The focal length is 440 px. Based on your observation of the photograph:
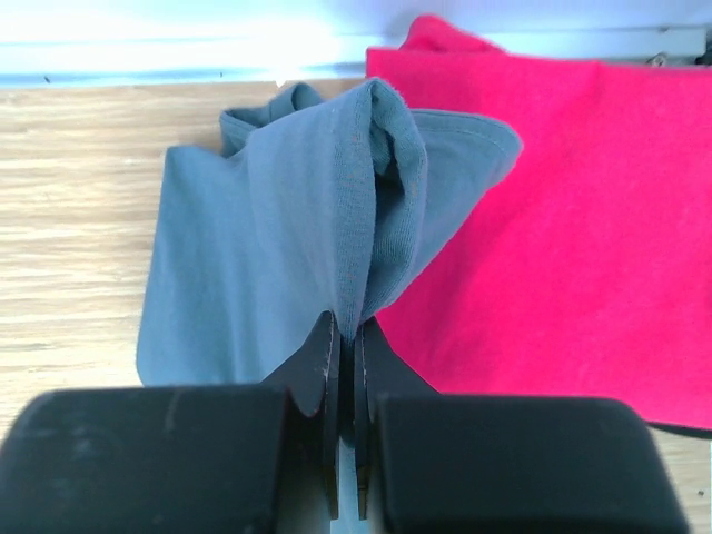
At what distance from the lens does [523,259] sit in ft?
0.861

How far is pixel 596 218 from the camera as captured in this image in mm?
256

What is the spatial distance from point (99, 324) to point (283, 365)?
0.299m

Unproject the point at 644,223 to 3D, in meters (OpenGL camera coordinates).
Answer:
(0.168, 0.025, -0.252)

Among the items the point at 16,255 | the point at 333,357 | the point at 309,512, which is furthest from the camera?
the point at 16,255

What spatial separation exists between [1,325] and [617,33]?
0.531 meters

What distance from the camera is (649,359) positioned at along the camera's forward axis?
0.251m

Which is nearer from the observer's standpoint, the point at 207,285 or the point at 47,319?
the point at 207,285

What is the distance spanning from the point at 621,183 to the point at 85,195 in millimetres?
366

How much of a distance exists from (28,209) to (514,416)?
392 mm

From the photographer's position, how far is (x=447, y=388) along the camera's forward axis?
0.271 m

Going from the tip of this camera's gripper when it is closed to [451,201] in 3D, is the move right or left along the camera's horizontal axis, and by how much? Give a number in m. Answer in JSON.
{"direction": "right", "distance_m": 0.040}

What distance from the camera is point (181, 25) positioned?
31.8cm

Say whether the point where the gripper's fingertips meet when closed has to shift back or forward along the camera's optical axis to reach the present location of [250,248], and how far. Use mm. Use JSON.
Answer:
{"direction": "forward", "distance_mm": 120}

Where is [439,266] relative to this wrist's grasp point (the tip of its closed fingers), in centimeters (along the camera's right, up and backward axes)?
(5.4, 1.8, -12.1)

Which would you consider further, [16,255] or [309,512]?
[16,255]

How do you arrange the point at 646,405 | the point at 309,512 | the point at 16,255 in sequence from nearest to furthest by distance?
the point at 309,512 < the point at 646,405 < the point at 16,255

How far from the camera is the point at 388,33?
328 mm

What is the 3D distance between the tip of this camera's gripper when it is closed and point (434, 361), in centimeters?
13.8

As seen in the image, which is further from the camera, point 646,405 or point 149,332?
point 149,332

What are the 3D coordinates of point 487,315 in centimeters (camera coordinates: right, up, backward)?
(7.9, -3.0, -26.5)

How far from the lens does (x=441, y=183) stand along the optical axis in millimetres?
179

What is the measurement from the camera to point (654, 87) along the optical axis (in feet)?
0.815

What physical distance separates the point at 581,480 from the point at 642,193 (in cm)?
27.4

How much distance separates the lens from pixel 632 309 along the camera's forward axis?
254mm

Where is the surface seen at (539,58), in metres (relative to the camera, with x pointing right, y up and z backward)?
(0.108, 0.123, -0.256)

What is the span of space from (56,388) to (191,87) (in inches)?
9.91
